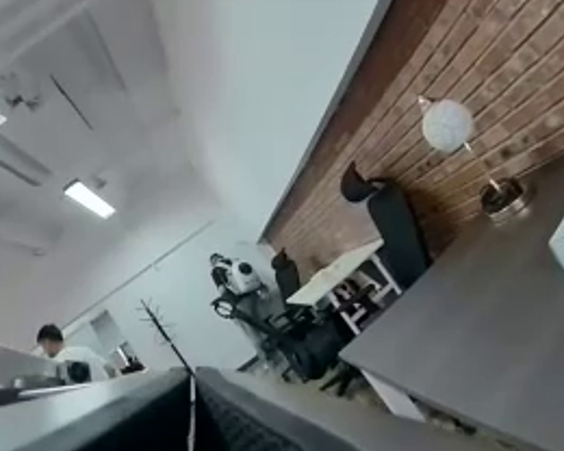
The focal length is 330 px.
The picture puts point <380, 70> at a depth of 4.1 feet.
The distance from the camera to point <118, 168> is 12.5 feet.
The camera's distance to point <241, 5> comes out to 4.5 feet.
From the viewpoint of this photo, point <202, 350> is 15.1 feet away.
